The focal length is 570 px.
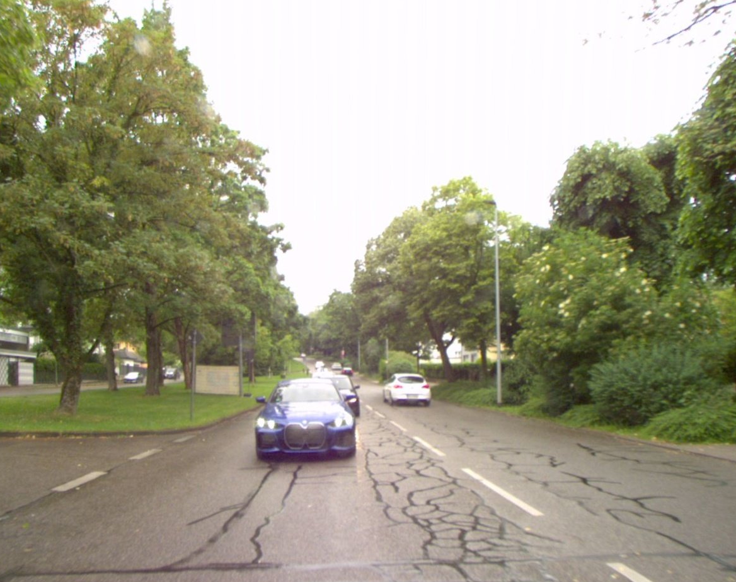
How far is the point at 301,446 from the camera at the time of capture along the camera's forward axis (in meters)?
9.35

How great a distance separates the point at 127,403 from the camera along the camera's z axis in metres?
24.1

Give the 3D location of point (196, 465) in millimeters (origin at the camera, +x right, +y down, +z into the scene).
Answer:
(-3260, 3284, 10181)

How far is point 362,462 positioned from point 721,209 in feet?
46.4

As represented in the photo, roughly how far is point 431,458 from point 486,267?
760 inches

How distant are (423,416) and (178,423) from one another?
8.52 meters

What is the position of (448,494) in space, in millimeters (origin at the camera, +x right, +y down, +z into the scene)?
(1062, 2733, 7486)

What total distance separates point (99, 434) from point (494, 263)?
19.9 meters

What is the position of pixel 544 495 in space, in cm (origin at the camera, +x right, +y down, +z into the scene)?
(226, 267, 731)

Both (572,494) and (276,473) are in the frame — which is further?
(276,473)

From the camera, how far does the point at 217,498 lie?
291 inches

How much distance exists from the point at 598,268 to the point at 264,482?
41.9ft

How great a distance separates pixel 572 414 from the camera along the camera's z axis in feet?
54.9

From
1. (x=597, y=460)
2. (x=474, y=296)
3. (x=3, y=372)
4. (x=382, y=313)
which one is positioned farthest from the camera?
(x=3, y=372)

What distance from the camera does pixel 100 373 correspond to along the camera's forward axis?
6850 centimetres

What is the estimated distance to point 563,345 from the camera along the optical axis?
54.4ft

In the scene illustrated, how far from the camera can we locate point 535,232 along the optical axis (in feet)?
84.2

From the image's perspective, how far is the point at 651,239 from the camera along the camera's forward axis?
2410 cm

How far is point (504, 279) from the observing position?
27.4 metres

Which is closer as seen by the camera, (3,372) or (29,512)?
(29,512)

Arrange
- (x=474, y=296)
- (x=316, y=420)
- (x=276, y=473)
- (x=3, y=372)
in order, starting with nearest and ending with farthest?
1. (x=276, y=473)
2. (x=316, y=420)
3. (x=474, y=296)
4. (x=3, y=372)

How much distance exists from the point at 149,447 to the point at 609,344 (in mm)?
12467
